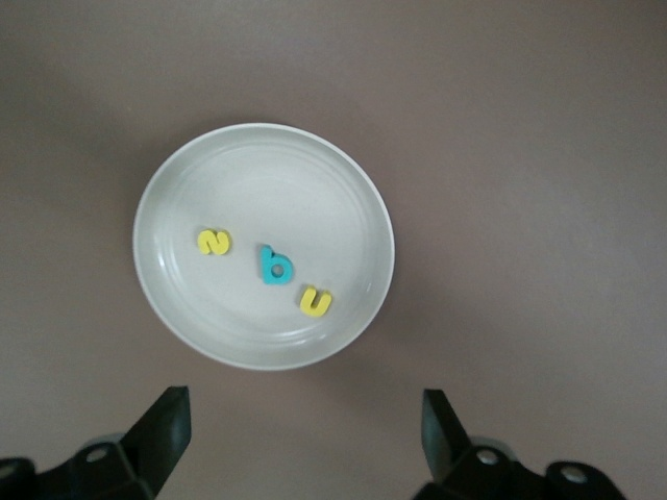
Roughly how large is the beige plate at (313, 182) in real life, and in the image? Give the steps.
True span ≈ 20.0 cm
Edge pixels: (132, 247), (394, 247)
Span in the image = 394 - 132 = 262 px
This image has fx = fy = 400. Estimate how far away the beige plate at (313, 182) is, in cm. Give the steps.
Distance = focal length × true span / span in the image = 400 × 20.0 / 262 = 30.5 cm
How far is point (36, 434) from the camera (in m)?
0.382
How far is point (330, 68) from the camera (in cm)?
29.1
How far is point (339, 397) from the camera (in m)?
0.380
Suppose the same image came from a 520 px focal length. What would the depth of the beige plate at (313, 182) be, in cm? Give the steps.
Distance = focal length × true span / span in the image = 520 × 20.0 / 262 = 39.7 cm
